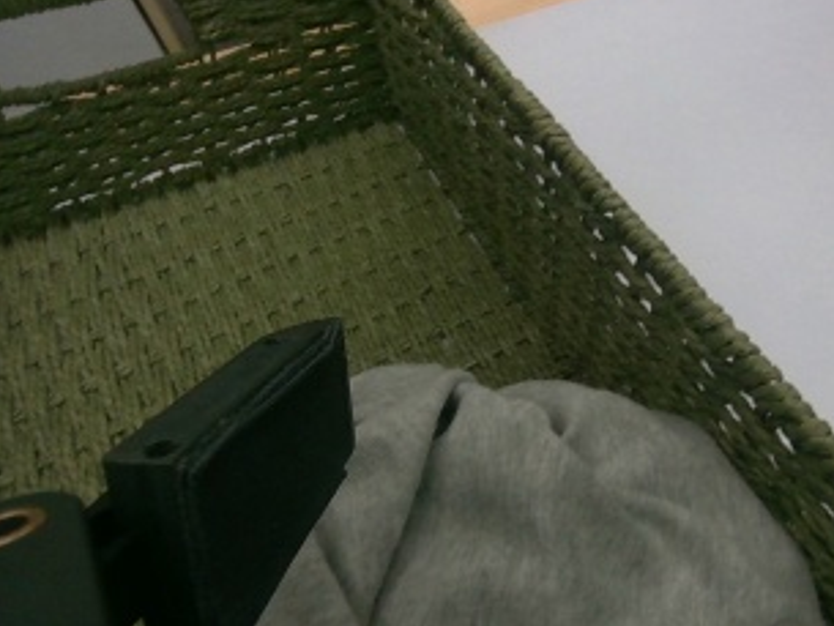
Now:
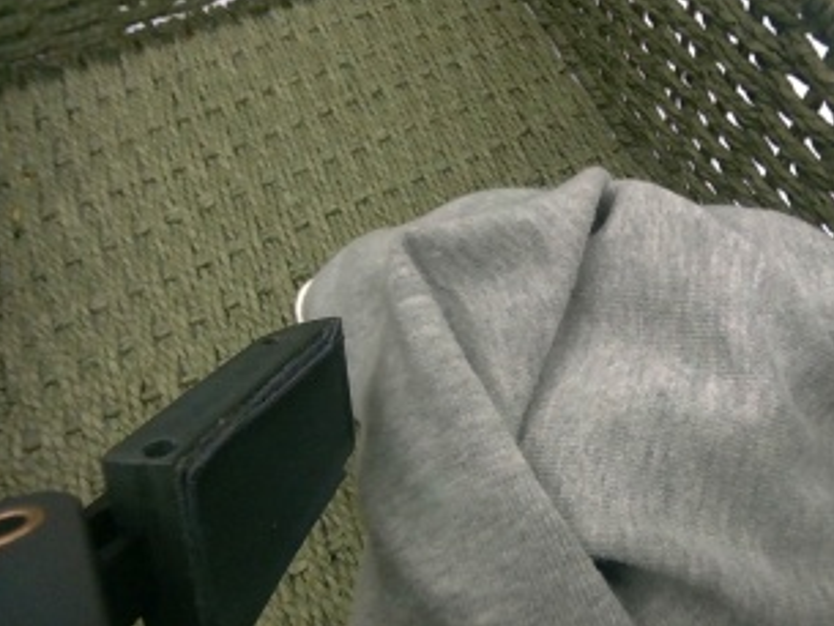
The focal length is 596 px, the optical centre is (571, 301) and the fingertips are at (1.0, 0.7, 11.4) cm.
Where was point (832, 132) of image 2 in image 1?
[650, 319]
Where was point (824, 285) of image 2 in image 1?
[637, 455]
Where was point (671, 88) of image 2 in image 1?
[543, 262]
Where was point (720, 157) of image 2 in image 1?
[583, 321]
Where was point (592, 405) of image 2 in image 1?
[429, 588]
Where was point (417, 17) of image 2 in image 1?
[331, 187]
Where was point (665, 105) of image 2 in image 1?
[540, 275]
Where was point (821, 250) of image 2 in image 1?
[637, 423]
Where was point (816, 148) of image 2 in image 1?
[645, 328]
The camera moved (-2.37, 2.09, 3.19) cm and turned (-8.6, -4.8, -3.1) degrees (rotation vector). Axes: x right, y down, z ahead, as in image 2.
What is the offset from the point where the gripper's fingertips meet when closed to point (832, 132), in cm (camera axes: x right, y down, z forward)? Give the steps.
Same point in image 1: (650, 319)
Lens distortion: small
Corrected for the turn = (650, 319) rotated by (8.6, 4.8, 3.1) degrees = (704, 235)
Shift in x = 704 − 832 = -128 px
Pixels from centre = 704 − 571 = 133 px
Depth = (focal length × move right − pixels from centre × move ahead) / shift = (596 × (-2.37) − 133 × 3.19) / (-128) = (-1412.52 − 424.27) / (-128) = -1836.79 / (-128) = 14.3 cm
Right of the camera = (x − centre x) × depth / focal length = (832 − 571) × 14.3 / 596 = 6.3 cm
Down from the camera = (y − centre y) × depth / focal length = (132 − 301) × 14.3 / 596 = -4.1 cm
From the fingertips = (right, down, depth) − fingertips = (6.3, -4.1, 14.3) − (1.0, 0.7, 11.4) = (5.3, -4.8, 2.9) cm
Between the fingers? no
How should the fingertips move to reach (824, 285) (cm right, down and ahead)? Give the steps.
Same point in image 1: (637, 455)
Lens distortion: small
Corrected for the turn = (637, 455) rotated by (8.6, 4.8, 3.1) degrees = (680, 368)
Shift in x = 680 − 824 = -144 px
Pixels from centre = 680 − 571 = 109 px
Depth = (focal length × move right − pixels from centre × move ahead) / shift = (596 × (-2.37) − 109 × 3.19) / (-144) = (-1412.52 − 347.71) / (-144) = -1760.23 / (-144) = 12.2 cm
Right of the camera = (x − centre x) × depth / focal length = (824 − 571) × 12.2 / 596 = 5.2 cm
Down from the camera = (y − centre y) × depth / focal length = (285 − 301) × 12.2 / 596 = -0.3 cm
From the fingertips = (right, down, depth) − fingertips = (5.2, -0.3, 12.2) − (1.0, 0.7, 11.4) = (4.2, -1.0, 0.8) cm
Between the fingers? maybe
